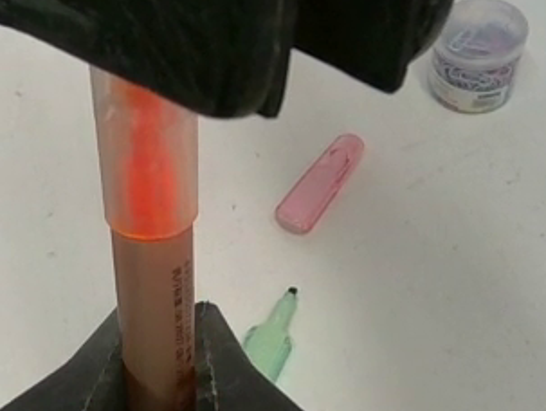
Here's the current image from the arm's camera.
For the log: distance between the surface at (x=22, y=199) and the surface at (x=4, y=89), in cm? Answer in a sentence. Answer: A straight line from the surface at (x=22, y=199) to the surface at (x=4, y=89) would be 12.5 centimetres long.
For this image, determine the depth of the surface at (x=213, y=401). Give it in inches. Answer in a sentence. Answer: The distance between the lens and the surface at (x=213, y=401) is 3.6 inches.
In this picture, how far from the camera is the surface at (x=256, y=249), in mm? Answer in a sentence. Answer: The estimated depth of the surface at (x=256, y=249) from the camera is 469 millimetres.
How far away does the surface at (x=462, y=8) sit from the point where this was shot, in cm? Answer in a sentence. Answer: In camera coordinates, the surface at (x=462, y=8) has a depth of 50.1 centimetres.
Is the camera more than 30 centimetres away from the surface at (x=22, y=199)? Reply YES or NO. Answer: YES
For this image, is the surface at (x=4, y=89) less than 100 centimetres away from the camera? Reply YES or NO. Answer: YES
